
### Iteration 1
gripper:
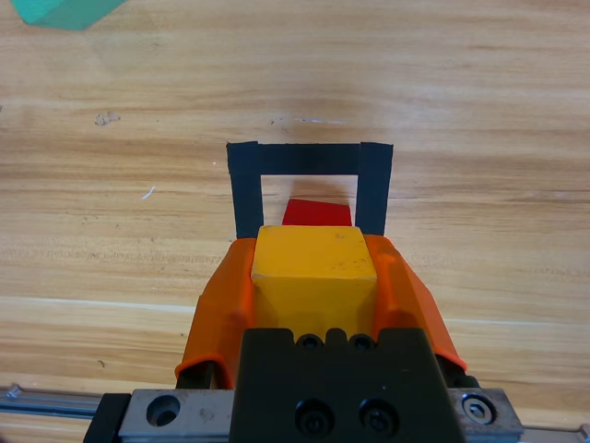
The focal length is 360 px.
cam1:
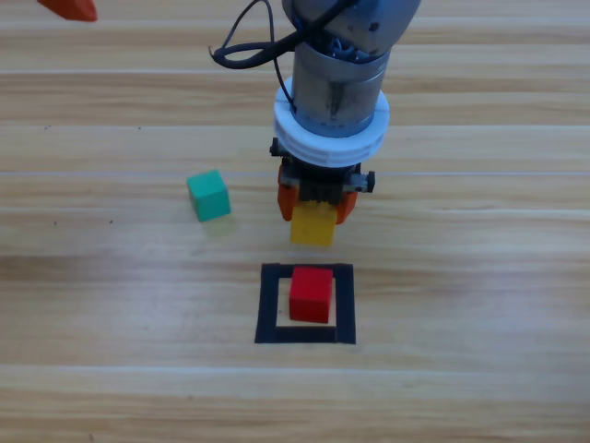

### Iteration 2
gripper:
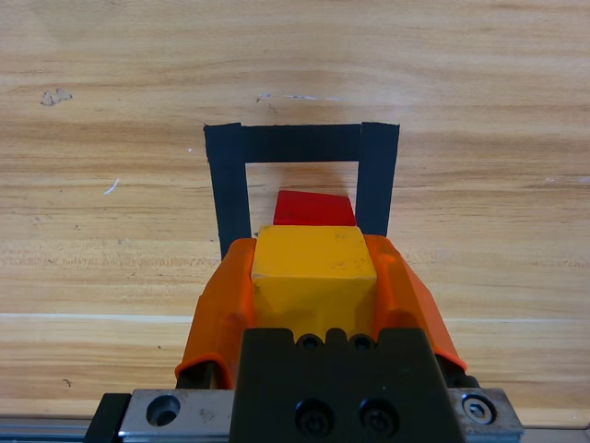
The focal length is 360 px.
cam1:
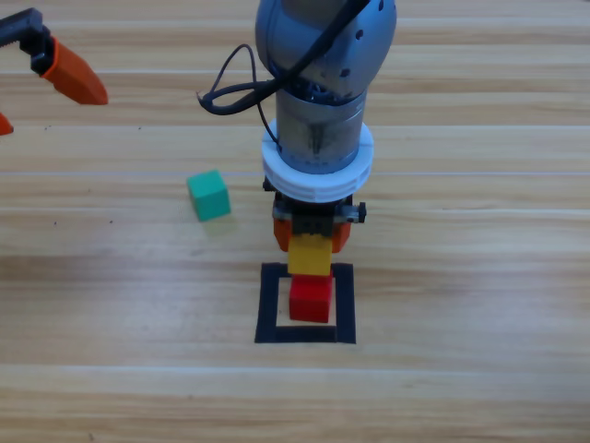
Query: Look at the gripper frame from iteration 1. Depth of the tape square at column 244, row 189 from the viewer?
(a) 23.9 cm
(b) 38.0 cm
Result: a
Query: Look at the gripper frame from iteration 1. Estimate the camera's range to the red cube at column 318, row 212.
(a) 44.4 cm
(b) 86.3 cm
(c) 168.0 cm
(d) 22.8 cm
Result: d

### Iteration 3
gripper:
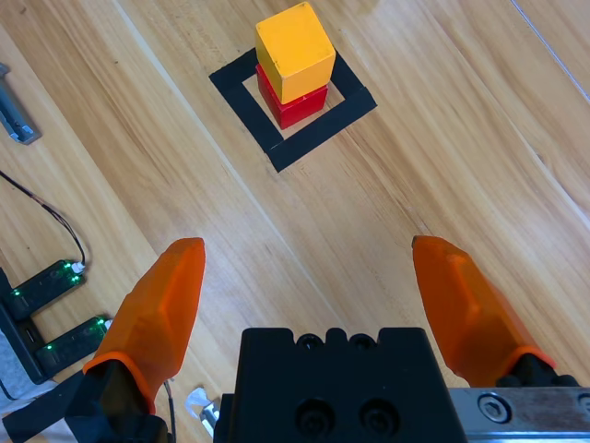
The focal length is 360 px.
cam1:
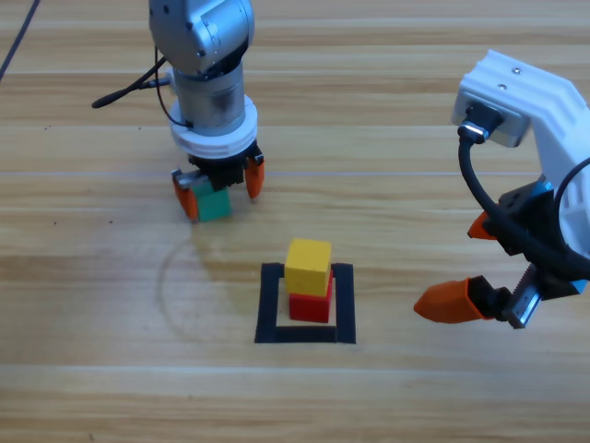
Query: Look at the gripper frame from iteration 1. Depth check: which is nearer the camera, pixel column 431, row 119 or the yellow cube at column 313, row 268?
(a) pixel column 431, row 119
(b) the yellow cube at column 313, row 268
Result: b
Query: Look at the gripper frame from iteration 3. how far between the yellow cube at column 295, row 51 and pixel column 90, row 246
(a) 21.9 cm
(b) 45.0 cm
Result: a
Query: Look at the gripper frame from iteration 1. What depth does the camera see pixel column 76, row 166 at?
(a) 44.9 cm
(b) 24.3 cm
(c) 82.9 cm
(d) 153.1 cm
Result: b
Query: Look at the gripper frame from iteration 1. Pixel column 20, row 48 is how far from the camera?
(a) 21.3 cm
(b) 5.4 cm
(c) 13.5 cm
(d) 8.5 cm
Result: a
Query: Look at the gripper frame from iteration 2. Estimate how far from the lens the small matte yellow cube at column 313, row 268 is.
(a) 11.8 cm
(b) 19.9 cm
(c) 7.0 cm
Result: a
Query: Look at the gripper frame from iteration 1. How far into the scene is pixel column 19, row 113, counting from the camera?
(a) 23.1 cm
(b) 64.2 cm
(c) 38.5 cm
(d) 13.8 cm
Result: a
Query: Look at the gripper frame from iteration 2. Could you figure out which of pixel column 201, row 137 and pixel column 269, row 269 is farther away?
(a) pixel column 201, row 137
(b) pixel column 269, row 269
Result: a
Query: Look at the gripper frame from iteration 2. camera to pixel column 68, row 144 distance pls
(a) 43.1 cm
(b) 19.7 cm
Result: b
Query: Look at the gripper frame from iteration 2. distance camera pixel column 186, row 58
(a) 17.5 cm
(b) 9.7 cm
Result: a
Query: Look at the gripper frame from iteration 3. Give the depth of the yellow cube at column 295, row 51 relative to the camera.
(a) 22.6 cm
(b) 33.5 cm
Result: a
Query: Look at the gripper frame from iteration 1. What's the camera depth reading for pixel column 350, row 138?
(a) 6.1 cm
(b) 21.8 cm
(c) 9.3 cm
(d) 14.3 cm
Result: b
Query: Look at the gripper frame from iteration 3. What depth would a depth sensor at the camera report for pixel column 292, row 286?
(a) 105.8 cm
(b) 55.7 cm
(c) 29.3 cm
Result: c
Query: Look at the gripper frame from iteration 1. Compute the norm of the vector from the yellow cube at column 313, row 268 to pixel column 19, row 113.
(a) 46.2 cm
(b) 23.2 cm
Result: b
